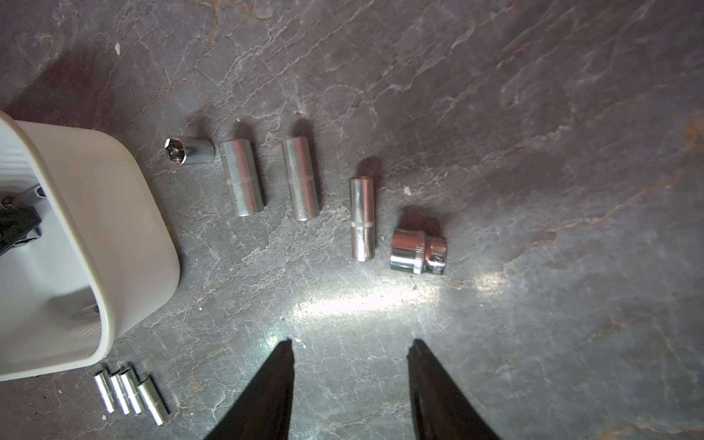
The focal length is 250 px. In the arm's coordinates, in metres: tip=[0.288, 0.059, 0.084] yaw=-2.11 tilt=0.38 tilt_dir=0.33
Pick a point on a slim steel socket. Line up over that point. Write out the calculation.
Slim steel socket: at (297, 150)
Spot straight below the gripper: (382, 272)
Error right in the picture ≈ -0.051 m
Error up in the picture ≈ 0.074 m
Picture right, in the arm's axes = (cos(yaw), sin(yaw)) = (cos(-2.11), sin(-2.11)) = (-0.513, -0.858)
Picture up, in the arm's axes = (-sin(yaw), cos(yaw)) = (0.858, -0.513)
Move = error right * picture right + error up * picture up = -0.051 * (-0.513, -0.858) + 0.074 * (0.858, -0.513) = (0.090, 0.006) m
Target = tip + move = (0.288, 0.059) + (0.090, 0.006) = (0.378, 0.065) m
Distance to move = sqrt(0.090^2 + 0.006^2) = 0.090 m
Lined up before moving (within 0.02 m)? 0.090 >= 0.02, so no
